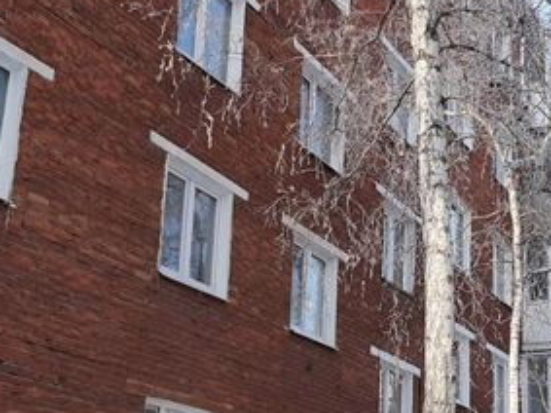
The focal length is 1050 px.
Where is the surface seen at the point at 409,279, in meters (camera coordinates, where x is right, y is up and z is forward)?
(2.11, -1.15, 16.45)

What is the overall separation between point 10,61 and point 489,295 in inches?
436

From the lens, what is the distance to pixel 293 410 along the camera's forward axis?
13.2 m

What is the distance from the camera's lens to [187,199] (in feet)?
39.0

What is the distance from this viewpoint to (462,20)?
379 inches

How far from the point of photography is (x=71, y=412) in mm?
9540

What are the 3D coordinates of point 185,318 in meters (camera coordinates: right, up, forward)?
(-0.93, -1.18, 11.36)

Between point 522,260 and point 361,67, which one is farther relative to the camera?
point 522,260

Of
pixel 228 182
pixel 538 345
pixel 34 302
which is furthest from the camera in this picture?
pixel 538 345

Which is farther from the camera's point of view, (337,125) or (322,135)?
(322,135)

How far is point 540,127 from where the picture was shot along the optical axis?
11.0 meters

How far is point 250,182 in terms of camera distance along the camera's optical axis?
1284cm

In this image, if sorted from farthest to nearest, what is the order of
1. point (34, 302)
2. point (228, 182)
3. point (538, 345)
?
point (538, 345) > point (228, 182) > point (34, 302)

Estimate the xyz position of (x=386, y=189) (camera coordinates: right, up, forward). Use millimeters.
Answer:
(1172, 175, 11104)

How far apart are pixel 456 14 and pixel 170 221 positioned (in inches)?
160

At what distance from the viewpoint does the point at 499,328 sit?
20563 millimetres

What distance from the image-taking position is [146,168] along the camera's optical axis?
36.1 feet

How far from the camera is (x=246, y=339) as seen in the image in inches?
487

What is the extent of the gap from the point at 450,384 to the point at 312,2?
769cm

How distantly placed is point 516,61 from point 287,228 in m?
4.38

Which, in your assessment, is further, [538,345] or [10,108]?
[538,345]

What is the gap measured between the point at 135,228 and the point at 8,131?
1864mm

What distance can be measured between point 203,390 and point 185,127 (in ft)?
9.36
